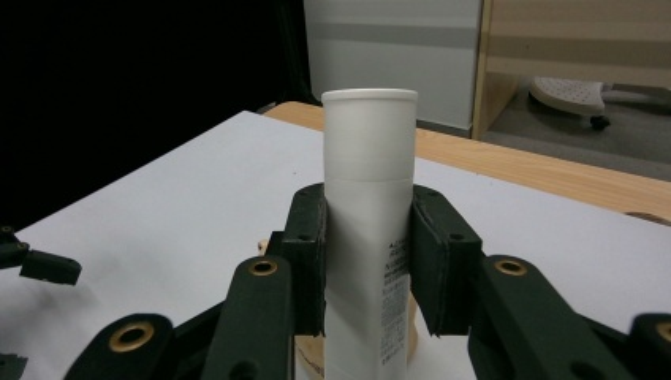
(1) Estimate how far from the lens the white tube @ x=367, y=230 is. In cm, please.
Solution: 8
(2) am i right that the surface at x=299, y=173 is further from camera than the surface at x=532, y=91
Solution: No.
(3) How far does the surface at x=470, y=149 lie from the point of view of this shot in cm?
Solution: 44
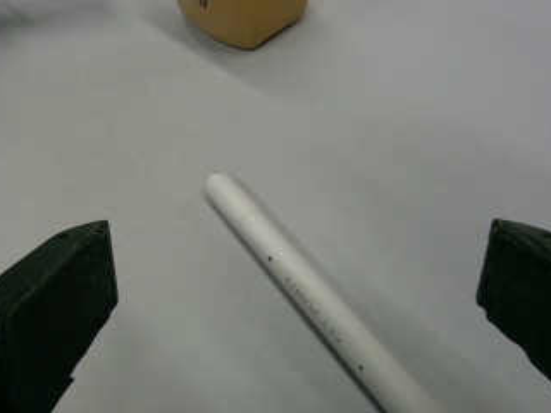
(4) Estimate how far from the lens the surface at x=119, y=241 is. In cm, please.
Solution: 16
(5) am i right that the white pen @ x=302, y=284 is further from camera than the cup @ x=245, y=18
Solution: No.
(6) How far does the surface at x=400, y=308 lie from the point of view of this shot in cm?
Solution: 14
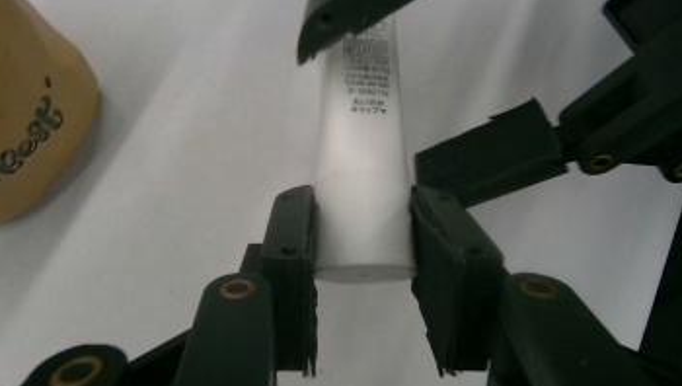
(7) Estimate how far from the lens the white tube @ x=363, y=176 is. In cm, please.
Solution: 8
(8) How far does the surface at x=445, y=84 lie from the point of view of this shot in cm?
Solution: 19
